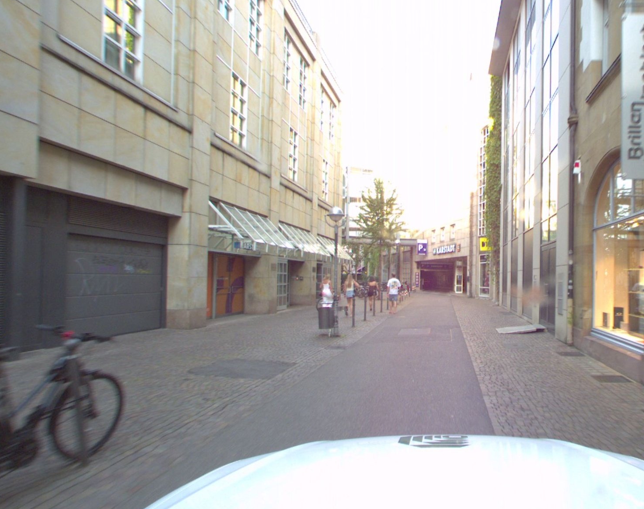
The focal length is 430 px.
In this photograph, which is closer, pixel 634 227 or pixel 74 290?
pixel 634 227

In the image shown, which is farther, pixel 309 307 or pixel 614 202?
pixel 309 307

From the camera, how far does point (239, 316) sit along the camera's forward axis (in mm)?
17068

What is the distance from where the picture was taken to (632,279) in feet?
21.4

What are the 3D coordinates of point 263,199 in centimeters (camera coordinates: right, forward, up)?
(-203, 1771, 209)

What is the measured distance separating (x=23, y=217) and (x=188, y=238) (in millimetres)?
4542

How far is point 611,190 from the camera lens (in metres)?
7.77

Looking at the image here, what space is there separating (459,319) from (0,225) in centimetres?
1186

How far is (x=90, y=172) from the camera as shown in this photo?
10.2m

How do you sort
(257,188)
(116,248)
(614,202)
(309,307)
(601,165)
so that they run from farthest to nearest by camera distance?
(309,307)
(257,188)
(116,248)
(614,202)
(601,165)

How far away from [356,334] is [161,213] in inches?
238

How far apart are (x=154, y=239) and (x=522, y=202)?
1183cm

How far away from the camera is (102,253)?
37.1ft

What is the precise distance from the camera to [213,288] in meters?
16.1

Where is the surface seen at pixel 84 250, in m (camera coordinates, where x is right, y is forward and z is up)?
(-4.93, 10.88, 0.04)

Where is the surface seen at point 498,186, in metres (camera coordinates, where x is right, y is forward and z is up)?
(9.49, 21.53, 3.64)

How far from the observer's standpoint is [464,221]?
107ft

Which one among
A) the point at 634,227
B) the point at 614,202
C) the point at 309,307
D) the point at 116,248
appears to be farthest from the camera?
the point at 309,307

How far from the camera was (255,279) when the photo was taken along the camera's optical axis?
59.8 feet

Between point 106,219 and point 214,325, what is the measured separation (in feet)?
14.4

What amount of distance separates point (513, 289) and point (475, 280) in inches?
534

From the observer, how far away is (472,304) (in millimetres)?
22650
